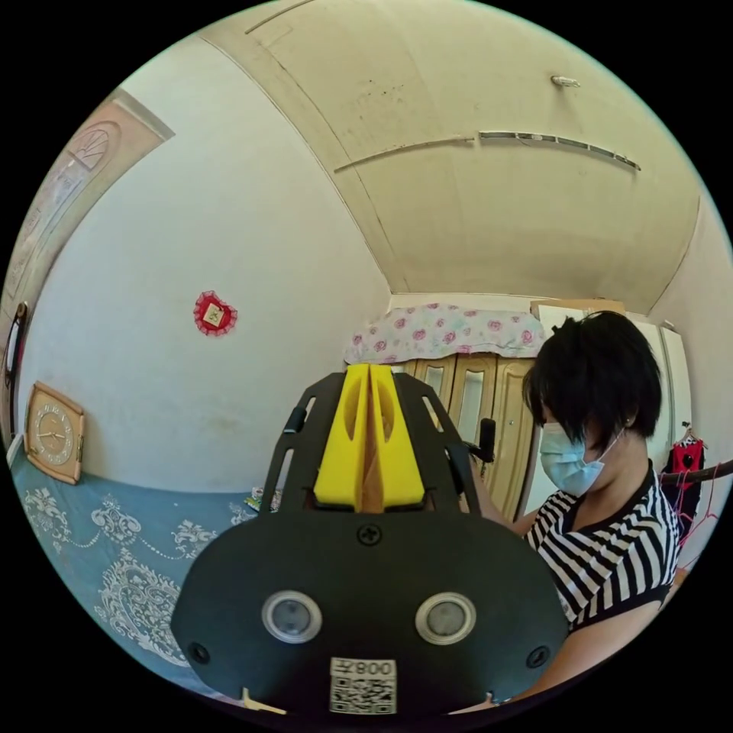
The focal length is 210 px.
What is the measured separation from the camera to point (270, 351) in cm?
155.6

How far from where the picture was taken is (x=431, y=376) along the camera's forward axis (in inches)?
79.38

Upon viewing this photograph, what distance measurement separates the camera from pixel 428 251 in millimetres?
2402

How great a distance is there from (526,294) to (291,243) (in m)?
2.87

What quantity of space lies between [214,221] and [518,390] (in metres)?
2.63

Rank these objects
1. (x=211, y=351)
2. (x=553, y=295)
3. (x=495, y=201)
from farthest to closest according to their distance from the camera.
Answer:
(x=553, y=295) → (x=495, y=201) → (x=211, y=351)

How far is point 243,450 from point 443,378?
1816 millimetres

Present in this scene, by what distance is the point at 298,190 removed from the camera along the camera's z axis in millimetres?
1507

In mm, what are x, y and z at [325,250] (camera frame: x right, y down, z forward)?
(-455, -1253, 1951)

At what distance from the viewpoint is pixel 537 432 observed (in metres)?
1.38

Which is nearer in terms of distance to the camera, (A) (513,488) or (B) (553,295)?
(A) (513,488)

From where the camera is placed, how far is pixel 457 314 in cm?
194.9

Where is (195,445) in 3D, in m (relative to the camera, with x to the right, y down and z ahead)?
(-1.109, 0.456, 1.041)

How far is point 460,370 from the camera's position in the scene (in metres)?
1.89

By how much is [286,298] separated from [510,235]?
236.6cm

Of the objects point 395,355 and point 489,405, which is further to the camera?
point 395,355

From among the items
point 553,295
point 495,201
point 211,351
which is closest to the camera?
point 211,351

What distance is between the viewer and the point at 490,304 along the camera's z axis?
8.357 ft

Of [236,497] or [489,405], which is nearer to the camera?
[236,497]

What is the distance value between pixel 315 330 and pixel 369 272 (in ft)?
4.30

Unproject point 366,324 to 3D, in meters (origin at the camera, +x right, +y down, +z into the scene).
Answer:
(-0.054, -0.651, 2.762)

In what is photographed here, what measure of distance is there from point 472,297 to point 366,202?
6.126 feet

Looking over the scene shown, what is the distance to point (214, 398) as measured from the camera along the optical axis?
3.835ft
